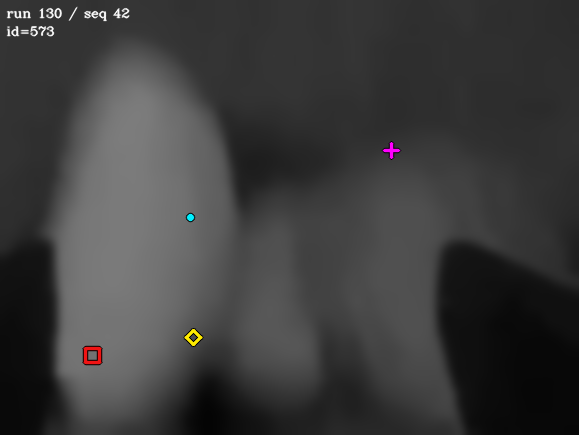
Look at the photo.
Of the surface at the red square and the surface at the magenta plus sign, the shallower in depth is the surface at the red square.
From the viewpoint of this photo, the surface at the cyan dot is 235mm away.
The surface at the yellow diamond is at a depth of 255mm.
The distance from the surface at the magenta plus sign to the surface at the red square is 208mm.
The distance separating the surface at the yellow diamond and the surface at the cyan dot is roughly 40mm.
